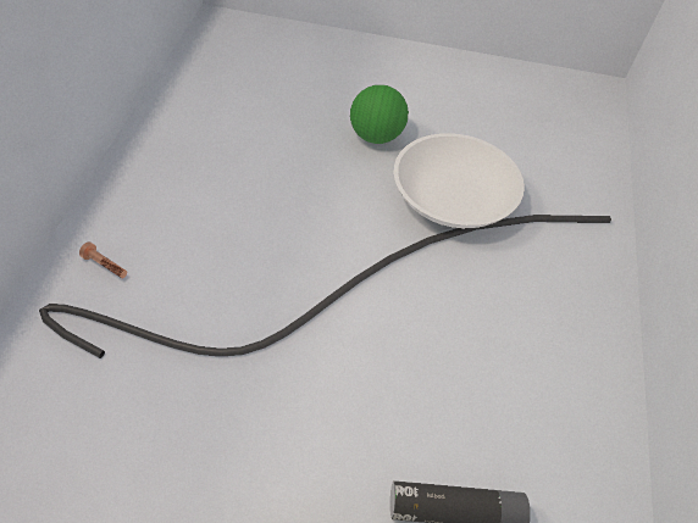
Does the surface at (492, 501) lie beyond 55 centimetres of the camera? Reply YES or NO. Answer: NO
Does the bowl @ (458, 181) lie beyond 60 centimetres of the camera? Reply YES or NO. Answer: NO
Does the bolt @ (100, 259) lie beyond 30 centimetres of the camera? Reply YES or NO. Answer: YES
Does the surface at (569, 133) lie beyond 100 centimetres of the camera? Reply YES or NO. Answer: NO
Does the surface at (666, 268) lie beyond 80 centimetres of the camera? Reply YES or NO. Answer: NO
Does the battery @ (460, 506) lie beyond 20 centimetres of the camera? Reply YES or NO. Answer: YES
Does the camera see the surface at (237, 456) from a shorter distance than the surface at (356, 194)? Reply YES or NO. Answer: YES
